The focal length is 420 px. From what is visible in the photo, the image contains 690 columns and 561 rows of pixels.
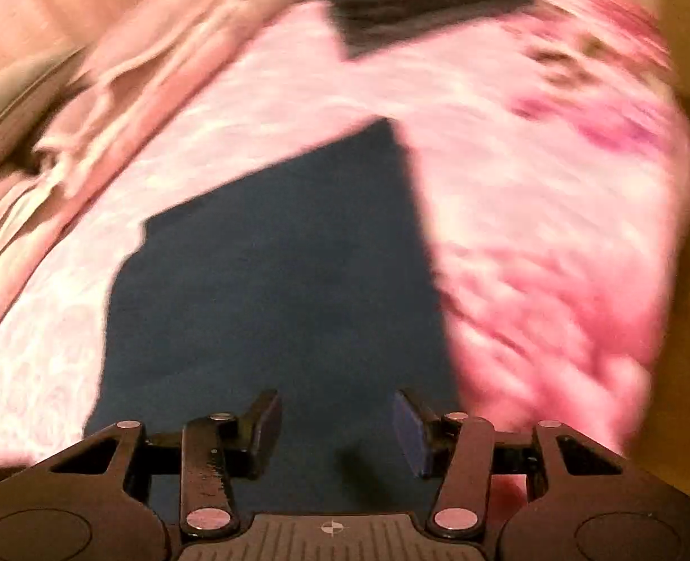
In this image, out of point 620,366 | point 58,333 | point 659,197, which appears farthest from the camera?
point 58,333

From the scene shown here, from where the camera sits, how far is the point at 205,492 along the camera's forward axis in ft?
0.20

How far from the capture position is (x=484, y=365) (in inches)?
9.41

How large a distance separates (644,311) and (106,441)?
0.28 metres

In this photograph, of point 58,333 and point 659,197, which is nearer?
point 659,197

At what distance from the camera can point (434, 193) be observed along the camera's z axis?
344 millimetres

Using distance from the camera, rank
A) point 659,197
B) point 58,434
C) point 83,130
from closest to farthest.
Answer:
point 659,197, point 58,434, point 83,130

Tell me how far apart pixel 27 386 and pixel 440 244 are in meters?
0.50

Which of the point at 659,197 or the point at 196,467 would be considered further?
the point at 659,197

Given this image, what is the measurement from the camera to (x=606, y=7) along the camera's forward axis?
1.502 feet

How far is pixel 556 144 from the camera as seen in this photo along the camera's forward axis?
12.91 inches

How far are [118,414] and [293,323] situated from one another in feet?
0.51

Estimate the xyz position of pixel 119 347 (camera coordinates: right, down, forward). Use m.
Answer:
(-0.191, 0.056, 0.319)

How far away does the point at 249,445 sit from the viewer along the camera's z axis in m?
0.09

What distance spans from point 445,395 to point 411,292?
0.252ft

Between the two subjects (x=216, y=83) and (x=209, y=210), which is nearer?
(x=209, y=210)

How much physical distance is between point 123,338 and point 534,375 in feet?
1.04

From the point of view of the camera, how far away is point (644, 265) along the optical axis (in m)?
0.23

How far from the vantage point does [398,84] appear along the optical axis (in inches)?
19.02

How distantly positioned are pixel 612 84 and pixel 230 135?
1.650 feet

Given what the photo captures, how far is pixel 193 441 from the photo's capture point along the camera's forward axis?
8.1 centimetres

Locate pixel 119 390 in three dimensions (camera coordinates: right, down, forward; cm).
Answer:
(-17.8, 8.6, 29.0)

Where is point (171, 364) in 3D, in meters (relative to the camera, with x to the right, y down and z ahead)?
(-0.127, 0.061, 0.286)
